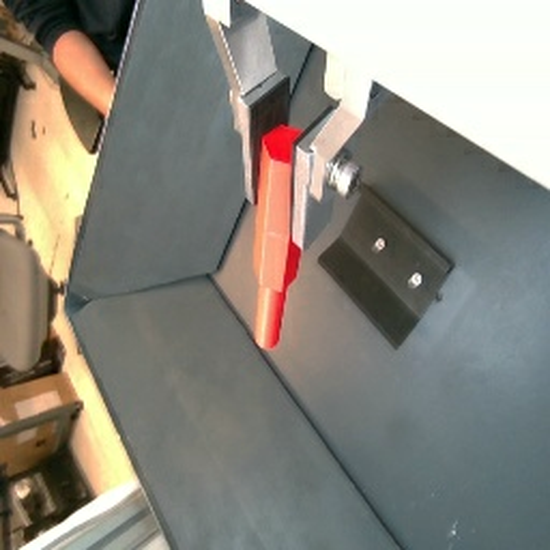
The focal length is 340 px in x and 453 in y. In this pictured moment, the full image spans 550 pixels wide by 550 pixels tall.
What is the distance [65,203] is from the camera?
2187mm

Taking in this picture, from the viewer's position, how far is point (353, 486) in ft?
1.37

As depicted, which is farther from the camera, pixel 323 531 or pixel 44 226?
pixel 44 226

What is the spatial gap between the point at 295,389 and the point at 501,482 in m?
0.24

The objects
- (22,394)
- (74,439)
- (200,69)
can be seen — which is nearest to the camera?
(200,69)

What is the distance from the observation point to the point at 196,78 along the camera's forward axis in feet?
1.43

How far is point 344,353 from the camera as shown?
1.408ft

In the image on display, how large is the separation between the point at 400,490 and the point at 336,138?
0.39m

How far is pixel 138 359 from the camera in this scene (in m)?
0.50

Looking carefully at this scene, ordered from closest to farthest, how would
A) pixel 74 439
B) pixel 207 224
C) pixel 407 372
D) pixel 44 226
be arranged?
pixel 407 372 < pixel 207 224 < pixel 74 439 < pixel 44 226

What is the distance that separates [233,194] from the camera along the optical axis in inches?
19.71

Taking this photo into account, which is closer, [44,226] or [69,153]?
[69,153]

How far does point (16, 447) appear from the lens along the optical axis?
6.507 feet

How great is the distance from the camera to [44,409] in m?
2.04

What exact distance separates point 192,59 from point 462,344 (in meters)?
0.41

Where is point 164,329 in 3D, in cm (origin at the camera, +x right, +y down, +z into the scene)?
(-16.2, 6.4, 51.9)

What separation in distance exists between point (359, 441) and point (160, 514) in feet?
0.85

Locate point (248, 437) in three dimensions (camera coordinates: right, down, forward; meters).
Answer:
(-0.028, 0.163, 0.447)

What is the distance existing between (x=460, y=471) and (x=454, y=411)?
0.160 feet

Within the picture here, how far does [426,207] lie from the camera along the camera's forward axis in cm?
37.2

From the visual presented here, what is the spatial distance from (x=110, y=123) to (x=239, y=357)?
11.64 inches

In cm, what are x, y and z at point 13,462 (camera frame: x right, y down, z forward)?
(-157.3, 87.2, 205.0)
